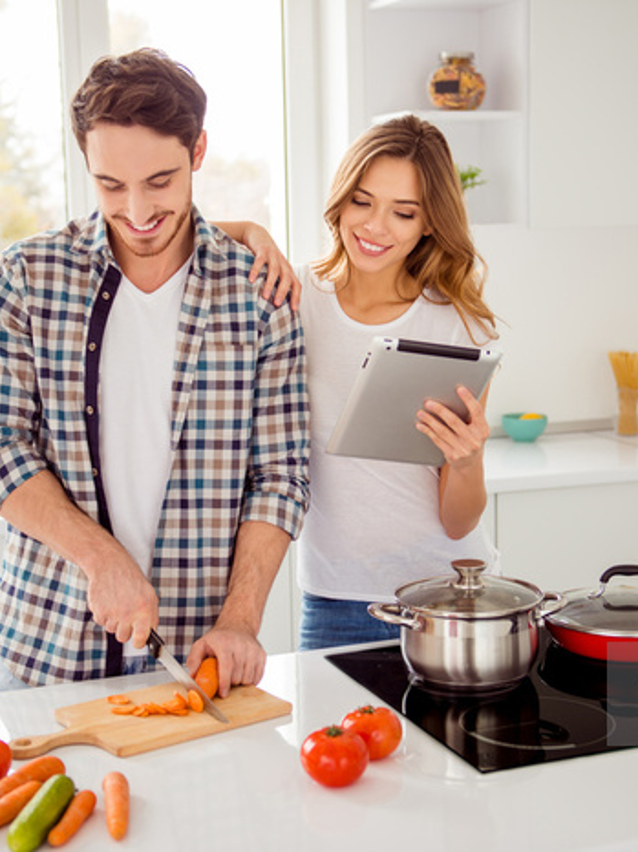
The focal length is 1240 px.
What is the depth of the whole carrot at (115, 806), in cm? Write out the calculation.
Endpoints: (113, 771), (121, 841)
Physical size ≈ 7.1 cm
Size in the image = sqrt((121 - 113)^2 + (841 - 771)^2) = 70 px
Depth = focal length * physical size / size in the image = 1240 * 7.1 / 70 = 125.8 cm
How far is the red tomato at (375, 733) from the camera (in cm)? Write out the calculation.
Endpoints: (353, 710), (392, 754)
Physical size ≈ 6.6 cm
Size in the image = sqrt((392 - 353)^2 + (754 - 710)^2) = 59 px
Depth = focal length * physical size / size in the image = 1240 * 6.6 / 59 = 138.7 cm
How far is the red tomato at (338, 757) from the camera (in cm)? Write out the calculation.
Endpoints: (299, 756), (369, 756)
Physical size ≈ 7.4 cm
Size in the image = 369 - 299 = 70 px
Depth = focal length * physical size / size in the image = 1240 * 7.4 / 70 = 131.1 cm
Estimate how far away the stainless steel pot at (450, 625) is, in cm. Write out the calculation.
Endpoints: (368, 610), (544, 612)
Physical size ≈ 21.8 cm
Size in the image = sqrt((544 - 368)^2 + (612 - 610)^2) = 176 px
Depth = focal length * physical size / size in the image = 1240 * 21.8 / 176 = 153.6 cm
